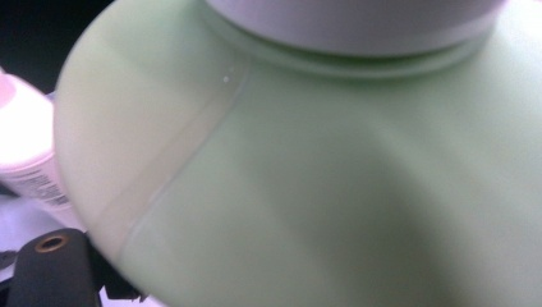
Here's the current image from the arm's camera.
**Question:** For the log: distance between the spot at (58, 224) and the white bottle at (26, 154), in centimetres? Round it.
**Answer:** Close to 19 centimetres.

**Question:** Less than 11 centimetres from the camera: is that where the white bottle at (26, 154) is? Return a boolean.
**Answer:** false

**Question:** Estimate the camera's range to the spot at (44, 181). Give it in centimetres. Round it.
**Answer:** 18 centimetres from the camera.

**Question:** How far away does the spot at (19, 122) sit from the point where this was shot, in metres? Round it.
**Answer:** I'd say 0.17 metres.

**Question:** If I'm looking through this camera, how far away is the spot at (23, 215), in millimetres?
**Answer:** Roughly 313 millimetres from the viewpoint.

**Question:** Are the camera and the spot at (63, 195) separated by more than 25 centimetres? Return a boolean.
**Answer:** false

